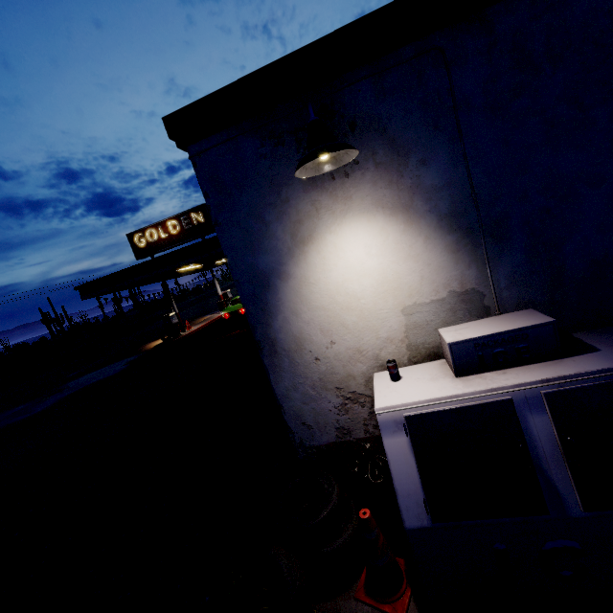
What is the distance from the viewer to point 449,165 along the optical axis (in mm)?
2408

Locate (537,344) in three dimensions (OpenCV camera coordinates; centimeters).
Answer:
(167, 27, 221)

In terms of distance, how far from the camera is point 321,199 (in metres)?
2.66

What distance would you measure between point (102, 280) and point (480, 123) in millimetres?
18532

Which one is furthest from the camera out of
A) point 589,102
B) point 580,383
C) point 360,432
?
point 360,432

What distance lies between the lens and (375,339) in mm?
2852

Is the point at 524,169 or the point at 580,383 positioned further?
the point at 524,169

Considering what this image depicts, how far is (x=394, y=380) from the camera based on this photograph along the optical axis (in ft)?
8.59

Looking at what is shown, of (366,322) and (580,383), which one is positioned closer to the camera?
(580,383)

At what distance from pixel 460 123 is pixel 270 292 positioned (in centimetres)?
206

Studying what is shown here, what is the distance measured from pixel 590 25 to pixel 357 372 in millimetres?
3028

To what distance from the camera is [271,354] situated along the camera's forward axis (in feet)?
10.2

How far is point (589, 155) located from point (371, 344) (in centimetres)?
215

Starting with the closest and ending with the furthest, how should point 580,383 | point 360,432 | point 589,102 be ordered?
1. point 580,383
2. point 589,102
3. point 360,432

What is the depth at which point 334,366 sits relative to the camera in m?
2.99

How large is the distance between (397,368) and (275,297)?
1287mm

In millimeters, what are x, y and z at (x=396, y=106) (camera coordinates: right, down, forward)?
(698, -1556, 2389)

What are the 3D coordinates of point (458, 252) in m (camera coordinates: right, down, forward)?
(1.26, -0.45, 2.54)

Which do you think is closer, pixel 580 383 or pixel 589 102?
pixel 580 383

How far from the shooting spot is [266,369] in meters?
3.15

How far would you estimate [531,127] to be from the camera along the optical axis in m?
2.25

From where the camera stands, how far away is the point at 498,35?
85.3 inches

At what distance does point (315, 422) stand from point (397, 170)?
2501 mm
